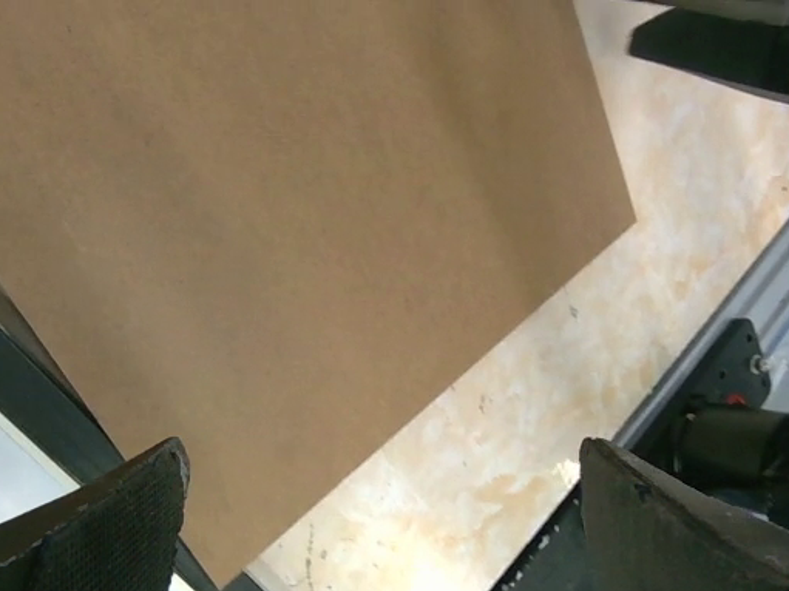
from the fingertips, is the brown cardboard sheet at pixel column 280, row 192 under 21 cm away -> yes
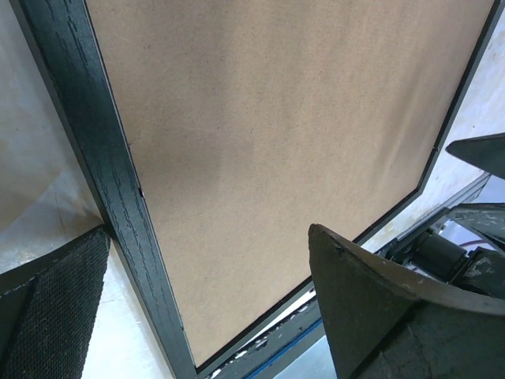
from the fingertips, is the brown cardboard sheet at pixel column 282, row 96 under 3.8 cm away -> no
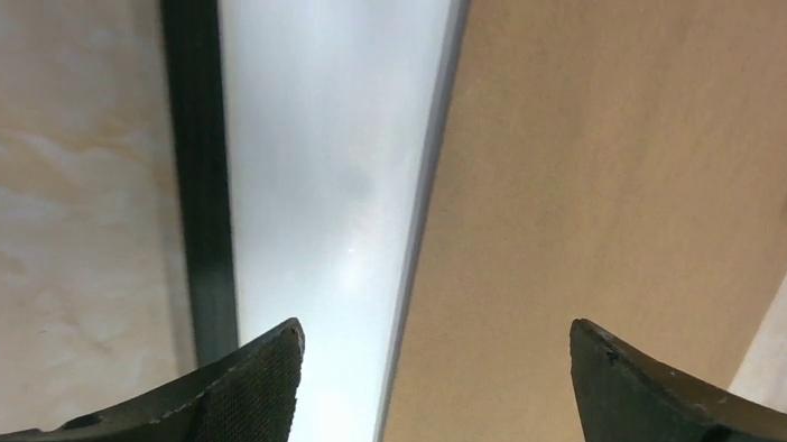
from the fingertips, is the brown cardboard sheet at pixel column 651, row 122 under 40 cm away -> yes
